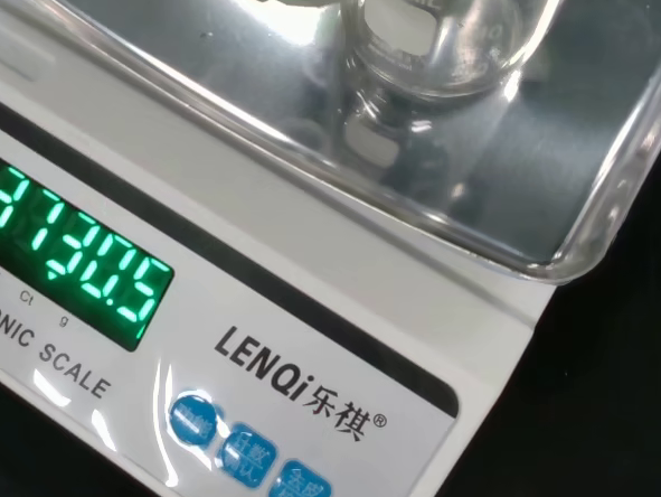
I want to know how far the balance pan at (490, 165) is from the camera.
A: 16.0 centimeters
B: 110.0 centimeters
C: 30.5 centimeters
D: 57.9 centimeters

A

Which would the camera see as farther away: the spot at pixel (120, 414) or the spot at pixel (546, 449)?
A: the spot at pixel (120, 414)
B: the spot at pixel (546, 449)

B

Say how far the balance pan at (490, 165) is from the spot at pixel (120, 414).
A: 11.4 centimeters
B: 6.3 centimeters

A

